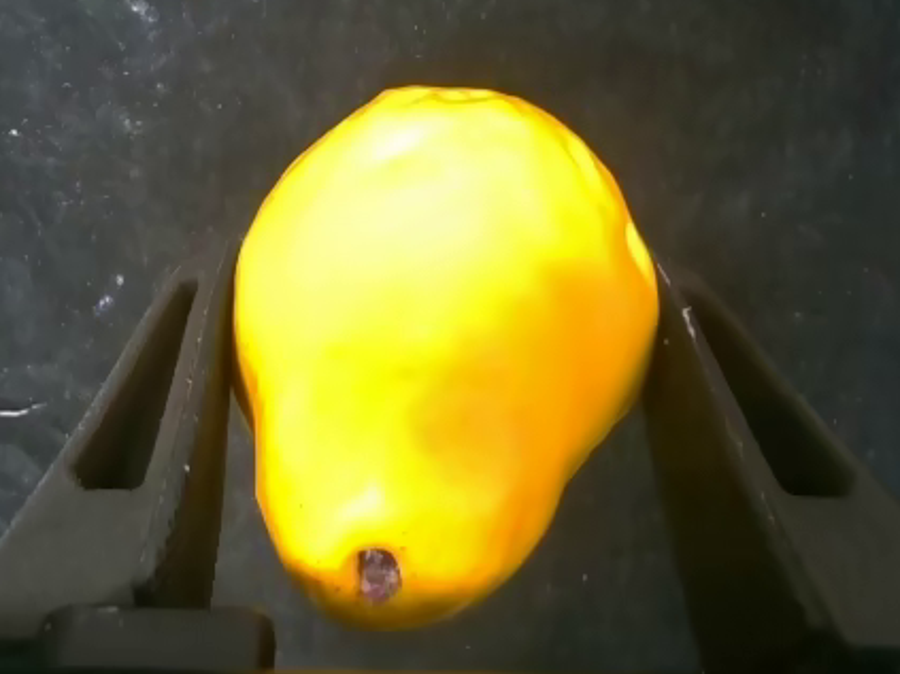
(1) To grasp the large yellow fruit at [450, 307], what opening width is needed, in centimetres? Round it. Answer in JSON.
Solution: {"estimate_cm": 6}
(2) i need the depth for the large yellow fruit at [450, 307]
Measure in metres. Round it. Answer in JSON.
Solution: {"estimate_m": 0.09}
